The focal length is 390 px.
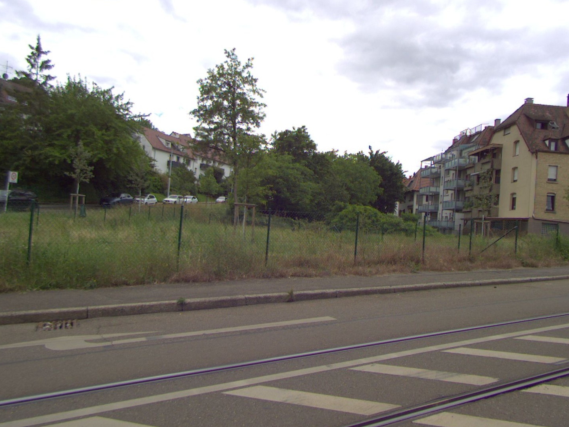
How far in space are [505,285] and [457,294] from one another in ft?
7.68

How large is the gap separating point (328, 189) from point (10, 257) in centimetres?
4645

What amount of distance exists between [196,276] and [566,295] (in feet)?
24.7

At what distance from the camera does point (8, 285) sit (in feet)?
22.2

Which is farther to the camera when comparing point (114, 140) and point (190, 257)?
point (114, 140)

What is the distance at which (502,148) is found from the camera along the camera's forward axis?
161 ft

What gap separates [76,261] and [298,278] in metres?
4.51

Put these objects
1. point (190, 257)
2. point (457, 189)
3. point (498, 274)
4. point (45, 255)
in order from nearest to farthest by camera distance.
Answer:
point (45, 255)
point (190, 257)
point (498, 274)
point (457, 189)

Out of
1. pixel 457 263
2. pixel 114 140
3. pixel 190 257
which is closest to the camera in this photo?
pixel 190 257

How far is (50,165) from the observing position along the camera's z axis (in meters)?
35.2

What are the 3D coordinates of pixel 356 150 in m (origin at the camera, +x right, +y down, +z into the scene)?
(13.44, -11.31, 74.27)

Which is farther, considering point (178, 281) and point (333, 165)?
point (333, 165)

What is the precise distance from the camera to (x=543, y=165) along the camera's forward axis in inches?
1743

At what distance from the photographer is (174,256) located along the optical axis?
8.45 meters

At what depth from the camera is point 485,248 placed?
13708 millimetres

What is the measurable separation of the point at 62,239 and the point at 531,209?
48.1m

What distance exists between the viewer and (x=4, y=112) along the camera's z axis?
127 feet

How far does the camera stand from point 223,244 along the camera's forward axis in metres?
9.14

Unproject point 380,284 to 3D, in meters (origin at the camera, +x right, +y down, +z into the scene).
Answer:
(2.12, 1.50, 8.69)

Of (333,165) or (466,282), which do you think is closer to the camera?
(466,282)

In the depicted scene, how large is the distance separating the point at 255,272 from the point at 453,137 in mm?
65403

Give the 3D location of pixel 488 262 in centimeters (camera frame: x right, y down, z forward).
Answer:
(656, 153, 1283)

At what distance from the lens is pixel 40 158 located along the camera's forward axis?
111ft
